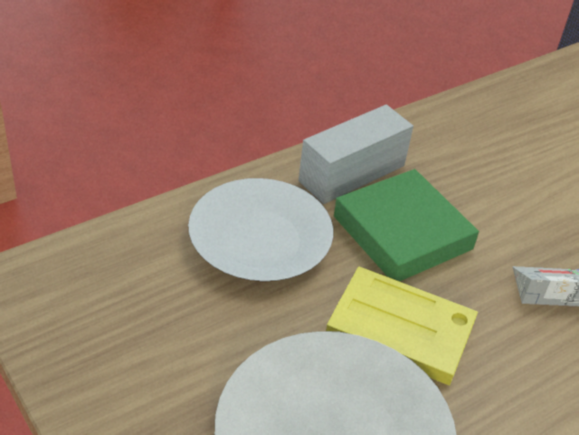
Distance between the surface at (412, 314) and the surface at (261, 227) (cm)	18
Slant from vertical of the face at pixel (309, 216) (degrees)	59
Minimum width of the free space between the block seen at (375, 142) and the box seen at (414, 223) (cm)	2
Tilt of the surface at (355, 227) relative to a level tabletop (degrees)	90
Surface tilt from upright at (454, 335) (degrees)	90
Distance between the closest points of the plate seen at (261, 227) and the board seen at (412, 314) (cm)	3
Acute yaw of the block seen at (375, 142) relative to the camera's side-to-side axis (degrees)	38
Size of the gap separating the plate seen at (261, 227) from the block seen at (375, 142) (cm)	2
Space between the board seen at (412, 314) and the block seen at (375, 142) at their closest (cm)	10
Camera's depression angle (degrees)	44
